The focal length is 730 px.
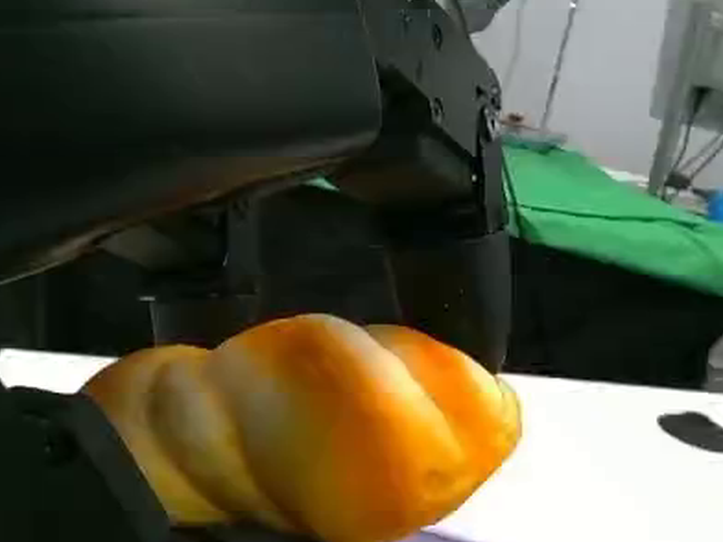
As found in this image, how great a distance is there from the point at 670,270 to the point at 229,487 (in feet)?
2.44

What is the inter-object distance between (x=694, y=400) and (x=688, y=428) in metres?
0.07

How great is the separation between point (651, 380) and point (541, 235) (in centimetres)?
22.5

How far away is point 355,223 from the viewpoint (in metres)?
0.73

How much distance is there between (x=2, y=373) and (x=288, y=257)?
1.122 feet

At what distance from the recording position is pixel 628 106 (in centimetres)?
197.5

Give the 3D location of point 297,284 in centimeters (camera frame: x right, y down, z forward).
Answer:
(-6.3, 1.5, 73.1)

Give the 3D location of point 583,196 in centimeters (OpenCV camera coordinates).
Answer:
(28.0, -9.4, 91.5)

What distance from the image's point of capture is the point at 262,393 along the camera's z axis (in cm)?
11.1

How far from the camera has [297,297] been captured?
2.408 ft

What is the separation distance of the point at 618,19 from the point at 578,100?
8.75 inches

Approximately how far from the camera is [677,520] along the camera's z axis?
392 mm

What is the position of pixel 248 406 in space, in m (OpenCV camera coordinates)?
(-0.017, 0.021, 0.110)

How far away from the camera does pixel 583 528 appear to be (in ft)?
1.21

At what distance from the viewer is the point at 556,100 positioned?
197.3 cm

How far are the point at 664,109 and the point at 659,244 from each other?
0.77 m

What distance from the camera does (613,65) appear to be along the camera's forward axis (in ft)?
6.39

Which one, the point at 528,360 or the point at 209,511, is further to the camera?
the point at 528,360

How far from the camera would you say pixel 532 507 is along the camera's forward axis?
0.38 m
